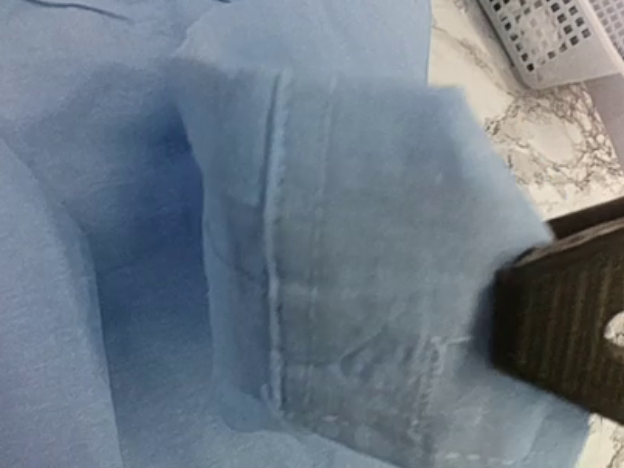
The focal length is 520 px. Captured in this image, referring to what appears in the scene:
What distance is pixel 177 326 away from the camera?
21.8 centimetres

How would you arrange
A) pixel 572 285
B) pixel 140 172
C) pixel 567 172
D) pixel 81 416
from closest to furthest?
pixel 572 285, pixel 81 416, pixel 140 172, pixel 567 172

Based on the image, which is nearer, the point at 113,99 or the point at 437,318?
the point at 437,318

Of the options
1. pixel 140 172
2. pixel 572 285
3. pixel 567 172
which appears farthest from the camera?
pixel 567 172

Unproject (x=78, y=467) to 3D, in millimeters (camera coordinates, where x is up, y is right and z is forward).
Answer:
(-90, -93, 177)

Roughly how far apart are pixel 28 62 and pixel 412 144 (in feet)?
0.70

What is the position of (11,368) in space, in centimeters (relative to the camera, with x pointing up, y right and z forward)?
(-5.0, -11.7, 17.5)

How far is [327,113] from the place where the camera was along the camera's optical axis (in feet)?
0.23

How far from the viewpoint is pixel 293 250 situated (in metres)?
0.08

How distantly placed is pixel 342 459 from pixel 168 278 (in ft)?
0.40

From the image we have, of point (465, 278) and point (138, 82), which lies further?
point (138, 82)

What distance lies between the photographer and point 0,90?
198 mm

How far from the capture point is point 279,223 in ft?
0.25

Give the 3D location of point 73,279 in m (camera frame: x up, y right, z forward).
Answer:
(-0.017, -0.095, 0.192)

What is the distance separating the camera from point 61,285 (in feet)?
0.62

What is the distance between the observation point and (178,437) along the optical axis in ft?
0.67

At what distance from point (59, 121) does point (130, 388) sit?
12.2cm

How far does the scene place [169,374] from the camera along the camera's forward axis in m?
0.21

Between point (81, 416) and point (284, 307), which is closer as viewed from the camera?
point (284, 307)

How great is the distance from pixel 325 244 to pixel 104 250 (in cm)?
16.6

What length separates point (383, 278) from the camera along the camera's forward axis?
72mm

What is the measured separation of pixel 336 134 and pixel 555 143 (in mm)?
443

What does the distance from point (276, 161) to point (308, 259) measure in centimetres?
1.5
